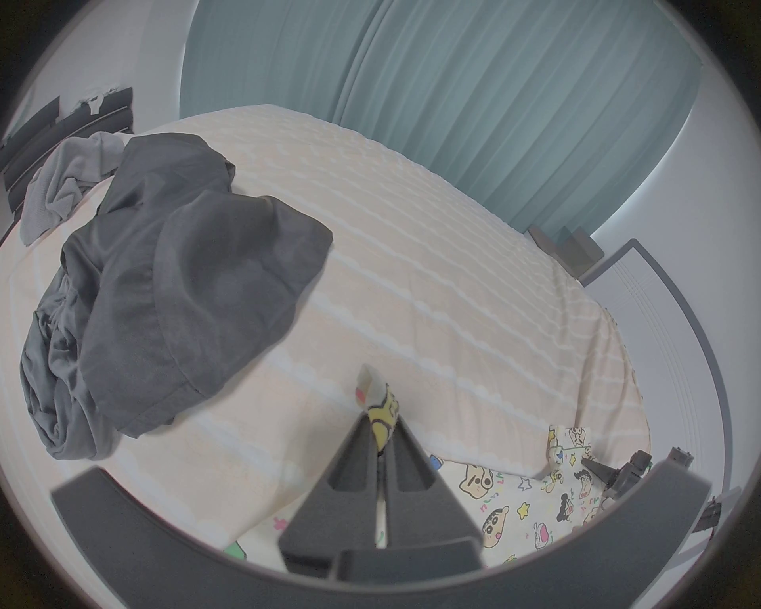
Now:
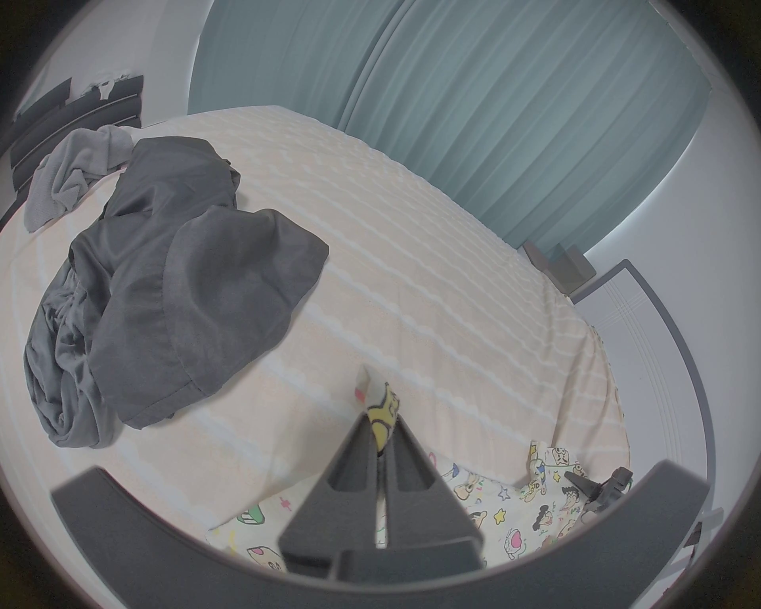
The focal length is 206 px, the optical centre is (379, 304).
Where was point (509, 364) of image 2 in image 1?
[527, 348]
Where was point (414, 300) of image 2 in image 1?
[426, 285]
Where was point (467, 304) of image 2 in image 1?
[479, 288]
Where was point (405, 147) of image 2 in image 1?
[401, 137]
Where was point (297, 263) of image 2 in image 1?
[300, 251]
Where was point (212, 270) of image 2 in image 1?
[206, 258]
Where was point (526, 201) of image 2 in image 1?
[529, 185]
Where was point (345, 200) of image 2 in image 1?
[346, 188]
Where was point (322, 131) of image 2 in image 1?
[317, 125]
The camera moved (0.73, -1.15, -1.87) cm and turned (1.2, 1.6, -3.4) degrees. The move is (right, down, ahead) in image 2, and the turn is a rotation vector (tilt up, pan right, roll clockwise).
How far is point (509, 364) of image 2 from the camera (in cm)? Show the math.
Same point in image 1: (527, 348)
Lens distortion: too large to triangulate
Depth by eye ≈ 35.8 cm
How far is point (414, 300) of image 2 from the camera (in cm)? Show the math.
Same point in image 1: (426, 285)
Lens distortion: small
Corrected for the turn = (426, 285) rotated by (-1.2, -1.6, 3.4) degrees = (421, 292)
Shift in y = 292 - 300 = -8 px, too small to triangulate
Depth by eye ≈ 32.9 cm
